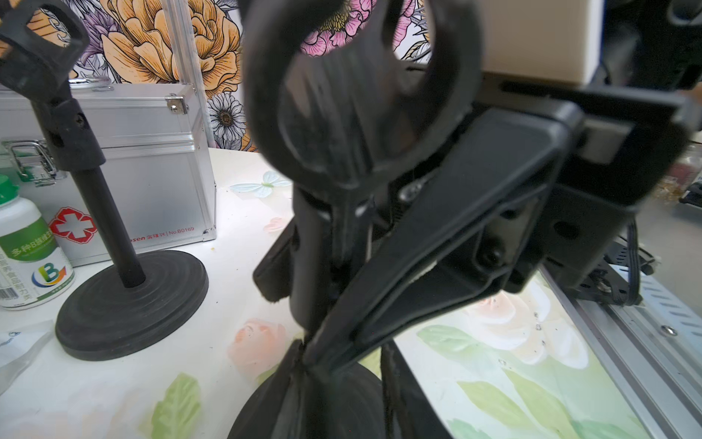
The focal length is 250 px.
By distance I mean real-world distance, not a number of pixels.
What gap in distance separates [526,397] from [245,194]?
437 millimetres

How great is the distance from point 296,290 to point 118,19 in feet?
2.36

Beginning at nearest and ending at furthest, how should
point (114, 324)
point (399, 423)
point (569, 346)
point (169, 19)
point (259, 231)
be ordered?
point (399, 423) → point (114, 324) → point (569, 346) → point (259, 231) → point (169, 19)

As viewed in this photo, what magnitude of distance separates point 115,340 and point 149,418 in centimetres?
6.8

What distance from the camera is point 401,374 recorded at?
2.95 inches

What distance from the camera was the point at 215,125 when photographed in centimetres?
71.2

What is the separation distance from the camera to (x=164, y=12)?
0.57 meters

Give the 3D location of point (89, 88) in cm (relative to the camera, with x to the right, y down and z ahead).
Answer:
(-27.5, -12.9, 25.2)

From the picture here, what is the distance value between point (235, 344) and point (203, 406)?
44mm

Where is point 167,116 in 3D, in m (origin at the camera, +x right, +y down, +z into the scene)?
(-0.186, -0.098, 0.247)

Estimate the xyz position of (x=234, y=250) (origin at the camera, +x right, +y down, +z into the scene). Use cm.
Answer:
(-14.7, 3.6, 31.3)

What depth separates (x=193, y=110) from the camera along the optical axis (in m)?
0.30

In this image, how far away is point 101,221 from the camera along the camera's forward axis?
0.20 metres

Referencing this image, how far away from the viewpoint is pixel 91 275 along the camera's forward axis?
10.38 inches

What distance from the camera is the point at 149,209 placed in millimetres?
278

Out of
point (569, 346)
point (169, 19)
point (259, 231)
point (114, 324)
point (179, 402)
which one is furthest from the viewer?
point (169, 19)

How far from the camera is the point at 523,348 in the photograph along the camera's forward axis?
8.84 inches

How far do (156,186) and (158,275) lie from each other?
94 mm

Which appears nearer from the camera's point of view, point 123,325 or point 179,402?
point 179,402

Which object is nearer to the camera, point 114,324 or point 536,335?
point 114,324

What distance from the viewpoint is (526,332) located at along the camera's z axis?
239 mm

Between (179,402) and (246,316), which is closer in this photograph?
(179,402)

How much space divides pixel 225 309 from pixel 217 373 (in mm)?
60
